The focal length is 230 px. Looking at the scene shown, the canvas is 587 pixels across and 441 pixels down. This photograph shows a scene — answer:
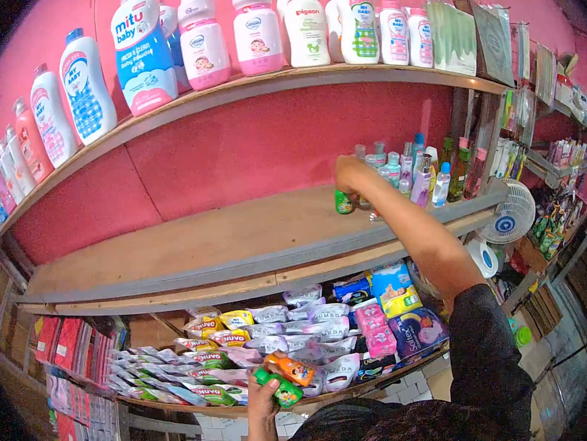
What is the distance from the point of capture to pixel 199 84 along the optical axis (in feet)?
0.833

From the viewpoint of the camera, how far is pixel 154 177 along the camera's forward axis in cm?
54.8

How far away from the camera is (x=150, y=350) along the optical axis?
0.602 m

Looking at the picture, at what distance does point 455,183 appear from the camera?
50.3 centimetres

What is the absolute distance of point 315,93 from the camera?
52.8cm

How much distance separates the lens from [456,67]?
281mm

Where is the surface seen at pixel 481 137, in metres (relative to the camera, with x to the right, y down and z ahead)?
(0.586, -0.263, 0.483)

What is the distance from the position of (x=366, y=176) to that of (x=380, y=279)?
0.445 metres

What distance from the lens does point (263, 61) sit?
24.7 centimetres

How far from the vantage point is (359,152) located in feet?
1.760

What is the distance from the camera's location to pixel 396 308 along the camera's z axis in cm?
61.2

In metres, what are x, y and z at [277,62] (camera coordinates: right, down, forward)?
(-0.026, -0.220, 0.258)

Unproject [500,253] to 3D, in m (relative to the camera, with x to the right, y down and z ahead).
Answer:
(1.357, 0.223, 0.995)
